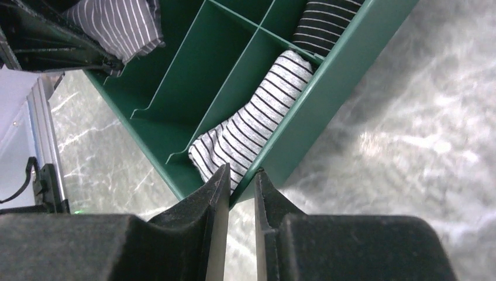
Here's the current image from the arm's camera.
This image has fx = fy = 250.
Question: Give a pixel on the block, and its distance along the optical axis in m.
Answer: not in frame

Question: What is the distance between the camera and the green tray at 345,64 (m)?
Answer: 0.148 m

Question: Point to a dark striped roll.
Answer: 327,23

